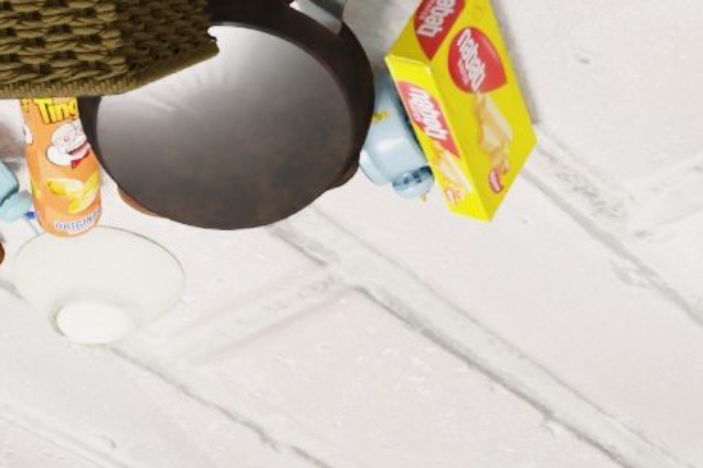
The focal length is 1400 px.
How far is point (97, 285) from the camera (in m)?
1.373
